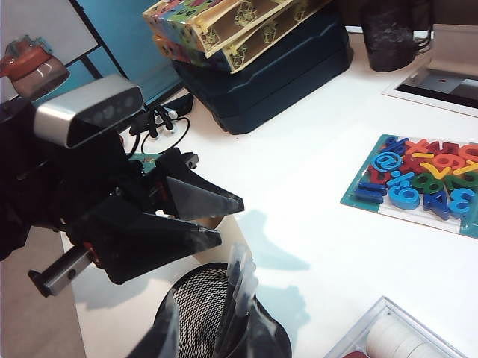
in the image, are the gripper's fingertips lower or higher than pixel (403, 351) Higher
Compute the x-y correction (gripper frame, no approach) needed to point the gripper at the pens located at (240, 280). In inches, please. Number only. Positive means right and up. (0.2, -4.4)
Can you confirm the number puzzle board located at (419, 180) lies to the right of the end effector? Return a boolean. True
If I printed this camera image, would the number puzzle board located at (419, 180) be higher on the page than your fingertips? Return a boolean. True
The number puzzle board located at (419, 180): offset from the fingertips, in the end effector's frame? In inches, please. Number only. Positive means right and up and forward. (7.8, -4.7, 10.4)
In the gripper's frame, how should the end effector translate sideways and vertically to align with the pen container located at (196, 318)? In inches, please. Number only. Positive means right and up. (-1.5, -7.4)
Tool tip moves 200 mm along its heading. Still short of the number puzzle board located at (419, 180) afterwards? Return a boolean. True
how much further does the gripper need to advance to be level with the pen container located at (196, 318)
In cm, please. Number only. 13.4
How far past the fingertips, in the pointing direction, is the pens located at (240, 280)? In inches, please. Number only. 4.3
